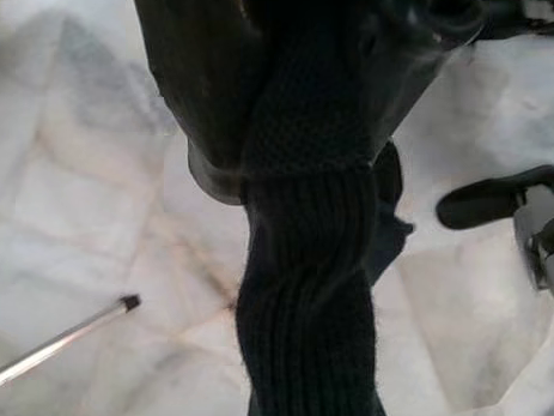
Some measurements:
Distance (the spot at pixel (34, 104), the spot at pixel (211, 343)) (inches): 21
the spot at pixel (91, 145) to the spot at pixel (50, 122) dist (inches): 3
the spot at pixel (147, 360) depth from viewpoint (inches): 37
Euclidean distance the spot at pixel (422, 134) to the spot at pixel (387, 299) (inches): 11
